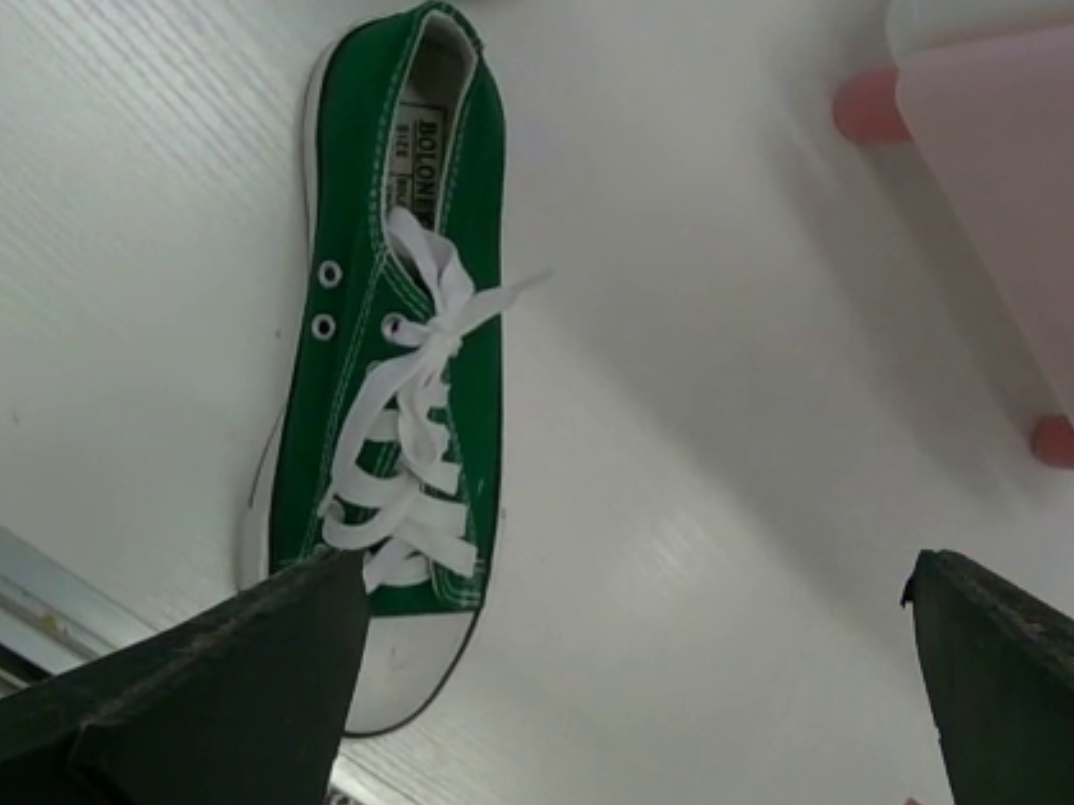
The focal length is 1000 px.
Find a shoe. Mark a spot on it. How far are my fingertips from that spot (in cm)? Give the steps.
Where the fingertips would meet: at (637, 571), depth ≈ 14.9 cm
Shoe: at (377, 471), depth ≈ 31.3 cm
Forward = object depth − fingertip depth = 31.3 − 14.9 = 16.4 cm
Right of the fingertips ≈ -8.8 cm
Down from the fingertips ≈ -1.3 cm
Distance = √(forward² + right² + down²) = √(16.4² + (-8.8)² + (-1.3)²) = 18.7 cm
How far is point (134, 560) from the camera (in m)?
0.35
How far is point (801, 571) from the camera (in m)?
0.50
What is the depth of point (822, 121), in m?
0.45
